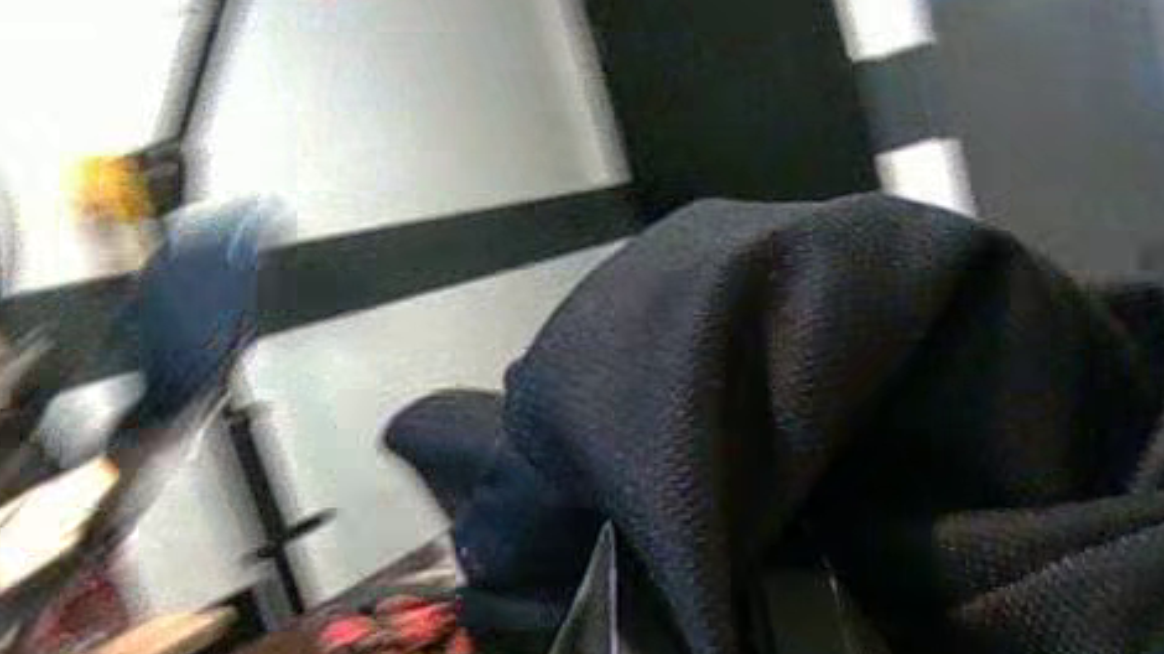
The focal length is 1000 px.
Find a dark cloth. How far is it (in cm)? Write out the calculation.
Location: (1029, 462)
Edge pixels: (882, 197), (952, 643)
Size in pixels = sqrt((952 - 882)**2 + (643 - 197)**2) = 451 px
Actual size ~ 4.4 cm
Depth = focal length * actual size / size in pixels = 1000 * 4.4 / 451 = 9.8 cm
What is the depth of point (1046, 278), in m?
0.103
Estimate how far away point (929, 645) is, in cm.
9.8
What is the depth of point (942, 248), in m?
0.097
